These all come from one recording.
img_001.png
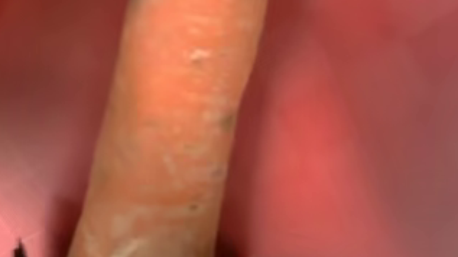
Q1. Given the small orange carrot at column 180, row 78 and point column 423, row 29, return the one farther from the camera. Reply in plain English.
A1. point column 423, row 29

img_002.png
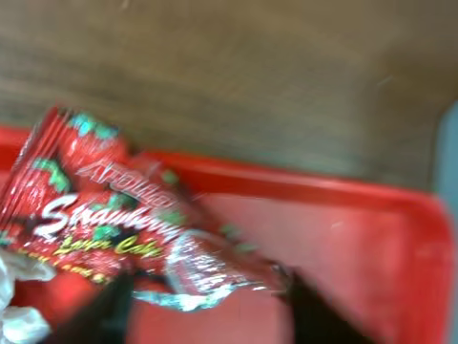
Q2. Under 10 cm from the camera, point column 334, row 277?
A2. no

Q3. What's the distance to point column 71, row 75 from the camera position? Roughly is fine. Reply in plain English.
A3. I'd say 12 cm.

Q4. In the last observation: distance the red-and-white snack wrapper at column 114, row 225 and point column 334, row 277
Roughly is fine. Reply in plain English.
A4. ~14 cm

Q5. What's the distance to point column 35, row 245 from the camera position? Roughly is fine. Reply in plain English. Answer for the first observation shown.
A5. 10 cm.

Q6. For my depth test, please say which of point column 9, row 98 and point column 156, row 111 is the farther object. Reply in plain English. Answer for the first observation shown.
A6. It's point column 9, row 98.

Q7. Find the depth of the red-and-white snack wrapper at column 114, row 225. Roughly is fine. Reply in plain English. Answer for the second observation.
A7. Somewhere near 11 cm.

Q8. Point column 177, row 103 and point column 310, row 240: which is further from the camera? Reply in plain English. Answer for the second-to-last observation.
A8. point column 310, row 240

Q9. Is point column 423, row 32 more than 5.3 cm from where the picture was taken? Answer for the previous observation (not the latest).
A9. yes

